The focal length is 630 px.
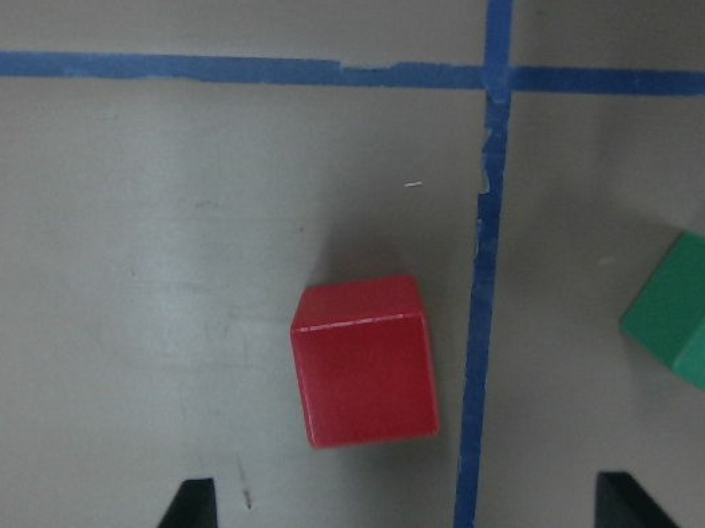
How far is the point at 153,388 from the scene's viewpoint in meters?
0.30

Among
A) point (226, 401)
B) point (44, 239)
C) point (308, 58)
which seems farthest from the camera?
point (226, 401)

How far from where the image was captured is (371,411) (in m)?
0.24

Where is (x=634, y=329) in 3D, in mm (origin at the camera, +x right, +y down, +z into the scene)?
(121, 28, 267)

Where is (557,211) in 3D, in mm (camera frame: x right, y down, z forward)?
(89, -23, 271)

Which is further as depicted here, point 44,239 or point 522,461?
point 522,461

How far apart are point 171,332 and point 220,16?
0.464 ft

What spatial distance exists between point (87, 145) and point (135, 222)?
3.8 centimetres

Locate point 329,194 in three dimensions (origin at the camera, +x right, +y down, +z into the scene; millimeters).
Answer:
(-10, -30, 273)

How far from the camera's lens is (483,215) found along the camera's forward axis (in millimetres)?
272

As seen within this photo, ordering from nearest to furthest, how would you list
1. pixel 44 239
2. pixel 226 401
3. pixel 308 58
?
1. pixel 308 58
2. pixel 44 239
3. pixel 226 401

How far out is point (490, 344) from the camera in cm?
29.0

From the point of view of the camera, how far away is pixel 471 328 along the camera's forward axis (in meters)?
0.29

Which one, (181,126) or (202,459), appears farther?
(202,459)

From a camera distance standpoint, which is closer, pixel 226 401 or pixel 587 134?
pixel 587 134

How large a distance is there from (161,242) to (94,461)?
0.402 feet

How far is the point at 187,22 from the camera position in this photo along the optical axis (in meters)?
0.25

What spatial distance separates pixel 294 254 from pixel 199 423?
0.324 feet

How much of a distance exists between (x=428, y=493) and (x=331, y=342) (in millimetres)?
129

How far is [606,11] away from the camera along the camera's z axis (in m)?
0.25

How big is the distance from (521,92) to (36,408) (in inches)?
10.62

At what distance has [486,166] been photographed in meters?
0.27

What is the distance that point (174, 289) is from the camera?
0.29 m
